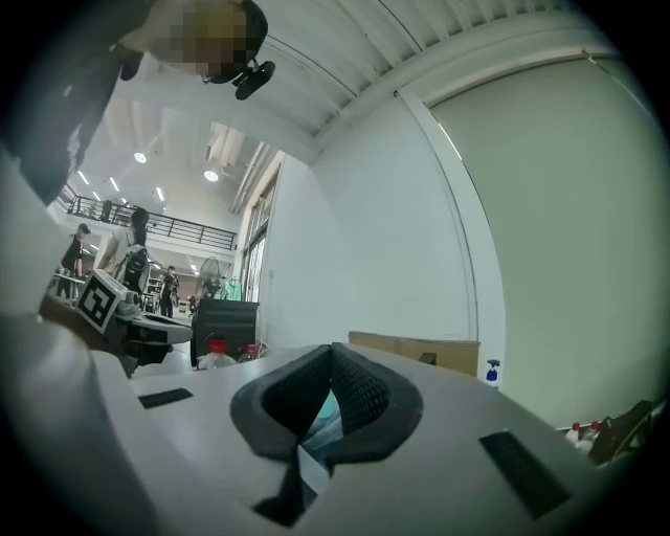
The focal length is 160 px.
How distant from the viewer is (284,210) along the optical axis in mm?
2054

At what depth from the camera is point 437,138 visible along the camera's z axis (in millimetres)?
603

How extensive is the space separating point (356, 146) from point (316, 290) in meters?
1.221

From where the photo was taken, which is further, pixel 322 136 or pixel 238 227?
pixel 238 227

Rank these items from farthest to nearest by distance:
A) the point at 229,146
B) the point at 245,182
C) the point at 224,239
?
the point at 224,239
the point at 245,182
the point at 229,146

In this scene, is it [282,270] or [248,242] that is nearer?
[282,270]

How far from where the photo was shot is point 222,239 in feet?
18.312

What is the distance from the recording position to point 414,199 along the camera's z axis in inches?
27.64

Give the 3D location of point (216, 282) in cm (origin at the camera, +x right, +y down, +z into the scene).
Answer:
(-166.3, 26.6, 194.5)

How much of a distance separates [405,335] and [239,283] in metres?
4.904

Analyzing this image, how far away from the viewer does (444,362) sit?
0.447 metres

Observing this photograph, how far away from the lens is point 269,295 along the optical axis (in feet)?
6.204

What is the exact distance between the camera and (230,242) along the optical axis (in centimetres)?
577.3

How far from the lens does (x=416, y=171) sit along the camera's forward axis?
709mm

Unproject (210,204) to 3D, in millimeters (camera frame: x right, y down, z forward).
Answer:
(-4833, -2342, 5130)

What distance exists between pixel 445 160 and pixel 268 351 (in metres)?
1.632

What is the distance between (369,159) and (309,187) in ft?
2.635
